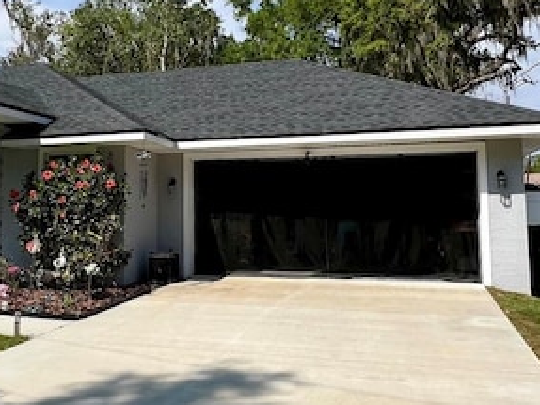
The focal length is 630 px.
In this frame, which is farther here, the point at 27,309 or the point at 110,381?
the point at 27,309

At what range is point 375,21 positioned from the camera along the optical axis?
24262mm

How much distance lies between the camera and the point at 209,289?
1069 centimetres

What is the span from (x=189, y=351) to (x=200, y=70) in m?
10.3

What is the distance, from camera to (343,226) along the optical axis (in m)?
12.4

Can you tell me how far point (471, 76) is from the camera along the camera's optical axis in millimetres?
24570

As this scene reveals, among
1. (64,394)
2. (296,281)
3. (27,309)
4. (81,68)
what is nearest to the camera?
(64,394)

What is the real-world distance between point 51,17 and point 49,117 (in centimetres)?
2651

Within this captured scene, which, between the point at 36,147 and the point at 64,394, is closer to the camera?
the point at 64,394

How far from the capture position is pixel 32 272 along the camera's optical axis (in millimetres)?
9631

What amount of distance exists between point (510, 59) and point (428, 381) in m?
20.8

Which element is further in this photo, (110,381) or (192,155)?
(192,155)

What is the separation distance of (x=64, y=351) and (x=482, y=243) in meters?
7.58

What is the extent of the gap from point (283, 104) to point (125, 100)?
3871 millimetres

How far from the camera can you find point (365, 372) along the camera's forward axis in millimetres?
5759

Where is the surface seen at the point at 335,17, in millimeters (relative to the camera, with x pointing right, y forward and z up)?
(3025, 30234, 8835)

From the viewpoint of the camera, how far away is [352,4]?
87.6 feet

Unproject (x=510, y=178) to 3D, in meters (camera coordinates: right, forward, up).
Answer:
(3.87, 11.00, 0.44)

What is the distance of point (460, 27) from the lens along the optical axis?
22524 millimetres

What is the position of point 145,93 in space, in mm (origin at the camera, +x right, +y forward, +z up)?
(-2932, 14392, 2567)

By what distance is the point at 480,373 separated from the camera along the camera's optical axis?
19.1 feet

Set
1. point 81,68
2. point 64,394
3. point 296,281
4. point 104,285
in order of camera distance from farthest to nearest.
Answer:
point 81,68
point 296,281
point 104,285
point 64,394

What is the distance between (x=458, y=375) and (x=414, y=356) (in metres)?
0.65
